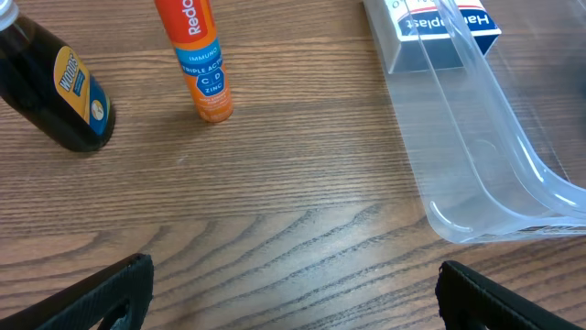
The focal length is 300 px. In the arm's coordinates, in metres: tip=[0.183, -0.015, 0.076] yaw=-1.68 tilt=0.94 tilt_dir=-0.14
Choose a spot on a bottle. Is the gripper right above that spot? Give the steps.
Bottle: pixel (51, 91)
Going straight down, the gripper lands at: (286, 294)
Offset right in the picture ≈ -0.134 m
Offset up in the picture ≈ 0.098 m
Picture right, in the arm's axes = (cos(yaw), sin(yaw)) = (cos(-1.68), sin(-1.68)) = (-0.109, -0.994)
Picture up, in the arm's axes = (-sin(yaw), cos(yaw)) = (0.994, -0.109)
Move = offset right × picture right + offset up × picture up = -0.134 × (-0.109, -0.994) + 0.098 × (0.994, -0.109) = (0.112, 0.123) m
Target = tip + move = (0.183, -0.015) + (0.112, 0.123) = (0.295, 0.108) m
Distance to move = √(0.112² + 0.123²) = 0.166 m
Lined up (within 0.02 m)? 0.166 ≥ 0.02, so no
